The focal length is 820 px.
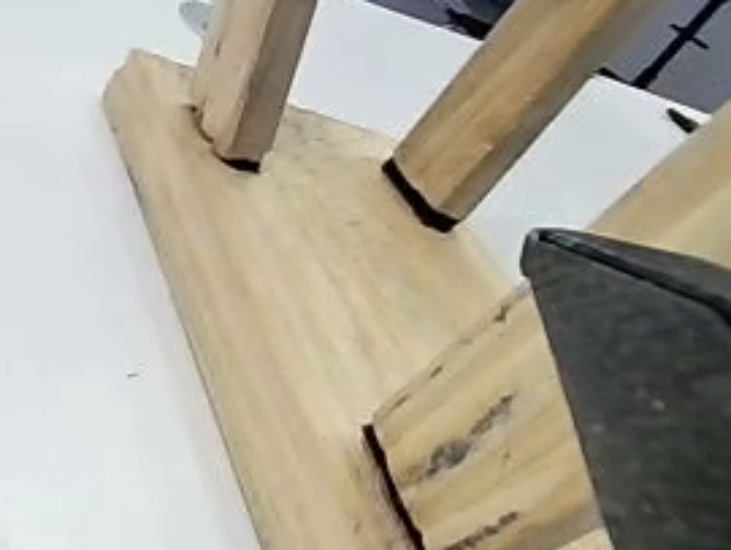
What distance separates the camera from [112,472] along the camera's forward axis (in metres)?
0.17

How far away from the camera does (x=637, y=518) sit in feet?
0.27

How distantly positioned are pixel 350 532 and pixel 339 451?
19mm

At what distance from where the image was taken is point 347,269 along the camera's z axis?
0.24m

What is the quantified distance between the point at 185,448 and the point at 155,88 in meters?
0.12

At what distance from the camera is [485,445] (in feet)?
0.51

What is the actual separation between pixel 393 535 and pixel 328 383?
0.128 feet

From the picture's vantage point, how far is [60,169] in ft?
0.77

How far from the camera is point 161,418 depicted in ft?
0.62

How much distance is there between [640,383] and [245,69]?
6.93 inches

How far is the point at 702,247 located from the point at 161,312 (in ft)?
0.43

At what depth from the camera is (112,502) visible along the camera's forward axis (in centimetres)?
16.5

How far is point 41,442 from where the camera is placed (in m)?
0.16

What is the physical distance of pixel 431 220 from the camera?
313 mm

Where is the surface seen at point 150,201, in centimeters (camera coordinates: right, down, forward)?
(-6.5, -2.2, 24.0)

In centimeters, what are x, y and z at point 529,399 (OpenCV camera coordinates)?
(2.5, 2.0, 14.3)

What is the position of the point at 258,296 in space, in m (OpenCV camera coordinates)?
(-0.027, 0.005, 0.204)
